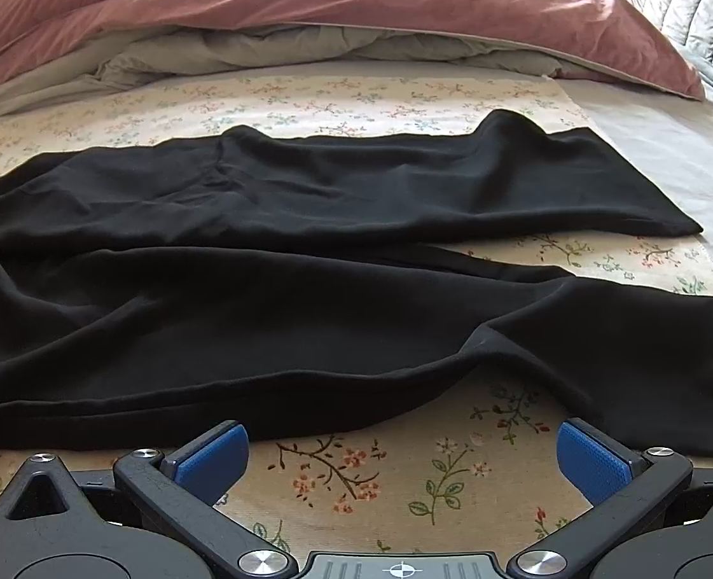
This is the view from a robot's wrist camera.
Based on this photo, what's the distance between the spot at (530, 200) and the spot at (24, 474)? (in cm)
41.4 cm.

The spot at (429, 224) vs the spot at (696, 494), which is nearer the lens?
The spot at (696, 494).

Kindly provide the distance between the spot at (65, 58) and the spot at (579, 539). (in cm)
99.9 cm.

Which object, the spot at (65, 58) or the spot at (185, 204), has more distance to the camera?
The spot at (65, 58).

